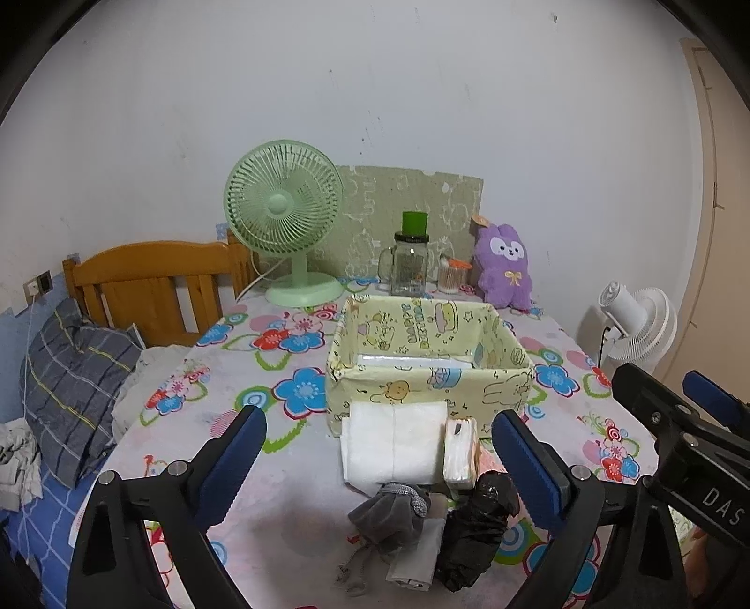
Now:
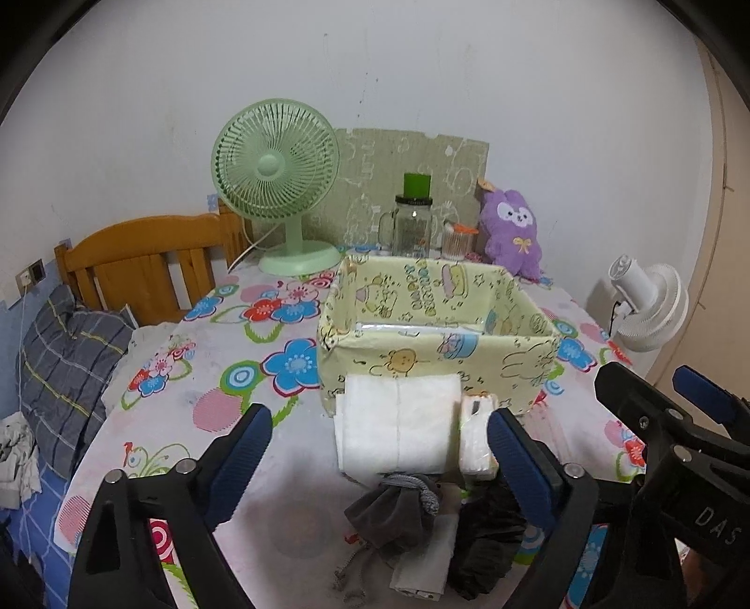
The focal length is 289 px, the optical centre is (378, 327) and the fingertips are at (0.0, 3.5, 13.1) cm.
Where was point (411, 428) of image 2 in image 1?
[405, 446]
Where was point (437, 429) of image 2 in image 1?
[426, 447]
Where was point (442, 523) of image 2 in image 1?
[430, 526]
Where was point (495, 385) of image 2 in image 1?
[477, 410]
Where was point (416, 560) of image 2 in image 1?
[408, 555]
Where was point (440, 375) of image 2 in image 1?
[430, 402]
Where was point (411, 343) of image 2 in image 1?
[405, 376]
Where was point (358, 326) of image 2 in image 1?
[360, 358]
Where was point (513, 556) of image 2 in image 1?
[492, 555]
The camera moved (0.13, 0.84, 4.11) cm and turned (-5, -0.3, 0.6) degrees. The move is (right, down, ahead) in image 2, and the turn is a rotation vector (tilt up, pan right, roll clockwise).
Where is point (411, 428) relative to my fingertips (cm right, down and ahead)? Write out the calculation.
Same point in image 1: (405, 446)
Lens distortion: too large to triangulate
Estimated depth ≈ 18.0 cm
Right of the camera ≈ 2.2 cm
Down from the camera ≈ 6.6 cm
From the fingertips = (right, down, depth) - fingertips = (2.2, 6.6, 18.0) - (0.0, 3.5, 13.1) = (2.2, 3.1, 4.9) cm
Would closing now pinch that exact spot? no
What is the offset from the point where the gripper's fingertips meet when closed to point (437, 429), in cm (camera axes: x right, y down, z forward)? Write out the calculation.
Same point in image 1: (426, 447)
Lens distortion: too large to triangulate
Estimated depth ≈ 18.0 cm
Right of the camera ≈ 3.9 cm
Down from the camera ≈ 6.7 cm
From the fingertips = (right, down, depth) - fingertips = (3.9, 6.7, 18.0) - (0.0, 3.5, 13.1) = (3.9, 3.2, 4.9) cm
Would closing now pinch that exact spot? no
